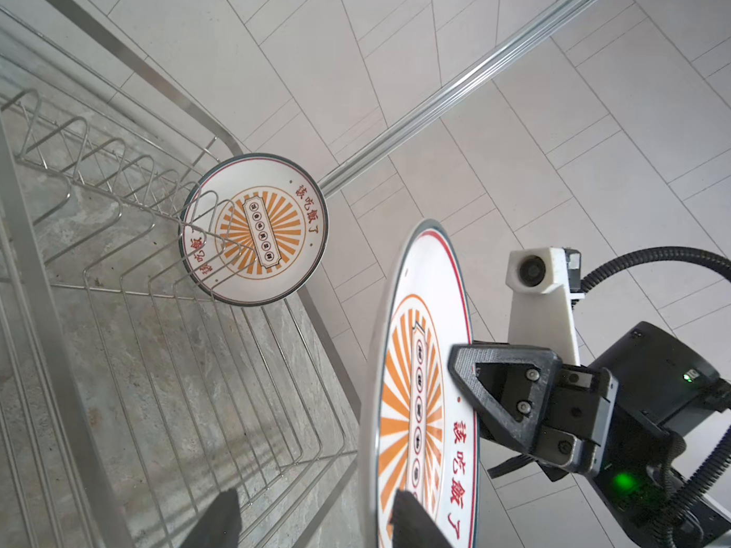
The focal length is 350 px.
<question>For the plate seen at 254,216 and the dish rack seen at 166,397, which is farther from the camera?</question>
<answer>plate</answer>
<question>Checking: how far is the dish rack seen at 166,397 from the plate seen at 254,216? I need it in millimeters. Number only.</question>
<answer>221</answer>
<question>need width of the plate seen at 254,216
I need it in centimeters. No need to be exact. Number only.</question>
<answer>18</answer>
